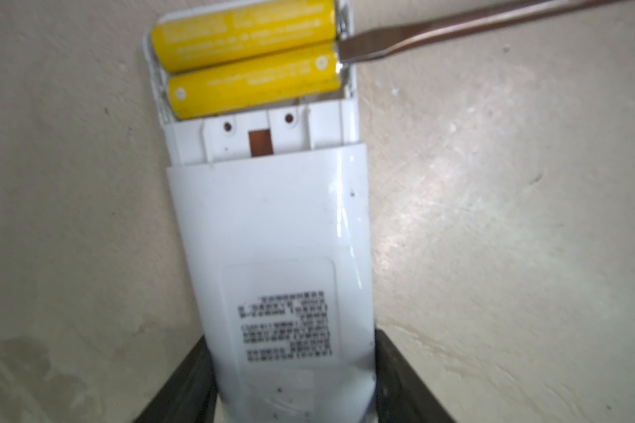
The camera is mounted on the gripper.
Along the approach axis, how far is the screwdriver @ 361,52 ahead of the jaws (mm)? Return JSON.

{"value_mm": 10}

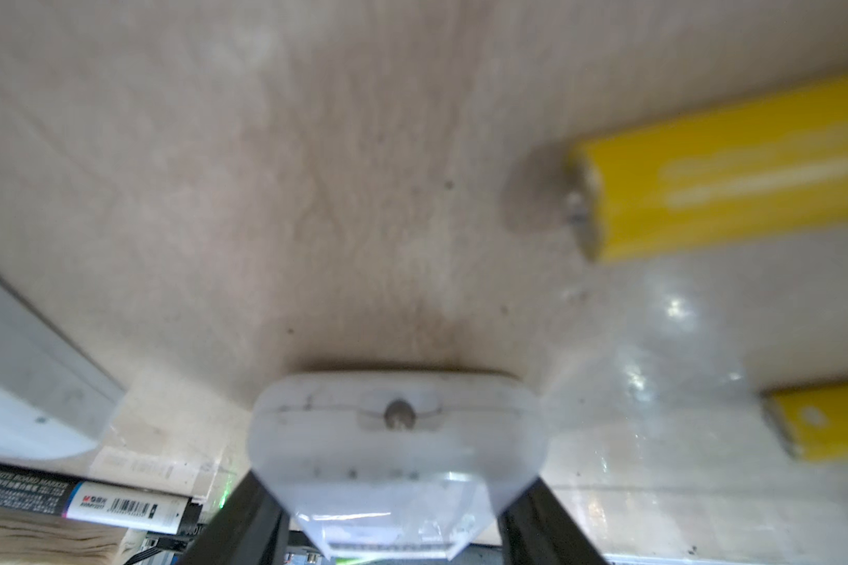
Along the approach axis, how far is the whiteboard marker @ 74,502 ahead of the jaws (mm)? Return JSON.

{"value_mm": 49}

